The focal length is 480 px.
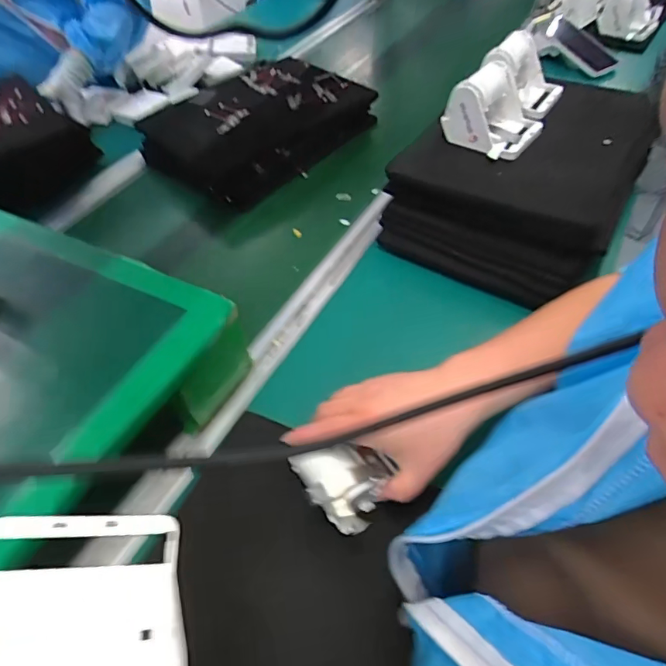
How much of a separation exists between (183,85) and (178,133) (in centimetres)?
24.4

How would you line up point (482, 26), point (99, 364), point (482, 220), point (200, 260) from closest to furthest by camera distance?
point (99, 364) < point (482, 220) < point (200, 260) < point (482, 26)

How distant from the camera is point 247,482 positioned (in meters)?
0.478

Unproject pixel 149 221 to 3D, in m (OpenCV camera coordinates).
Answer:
(-0.271, -0.164, 0.711)

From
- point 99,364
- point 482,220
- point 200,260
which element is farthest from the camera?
point 200,260

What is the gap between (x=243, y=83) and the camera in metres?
0.889

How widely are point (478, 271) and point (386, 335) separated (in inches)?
5.51

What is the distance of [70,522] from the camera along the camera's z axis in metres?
0.251

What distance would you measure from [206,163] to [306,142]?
0.162m

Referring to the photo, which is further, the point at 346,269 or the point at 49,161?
the point at 49,161

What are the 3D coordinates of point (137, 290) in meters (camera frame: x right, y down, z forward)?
(-0.193, -0.042, 0.477)

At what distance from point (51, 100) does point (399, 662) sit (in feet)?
3.217

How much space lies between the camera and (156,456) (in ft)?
1.581

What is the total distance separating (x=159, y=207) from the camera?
2.388 ft

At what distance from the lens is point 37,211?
75.3 cm

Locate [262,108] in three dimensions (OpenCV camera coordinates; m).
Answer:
(-0.121, -0.384, 0.827)

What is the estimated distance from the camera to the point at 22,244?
20.19 inches

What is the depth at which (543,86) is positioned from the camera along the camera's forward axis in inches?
27.89

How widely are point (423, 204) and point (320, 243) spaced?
0.182 metres

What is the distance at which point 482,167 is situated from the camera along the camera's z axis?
0.603 metres

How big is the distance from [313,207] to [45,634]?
0.629 m

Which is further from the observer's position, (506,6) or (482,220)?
(506,6)
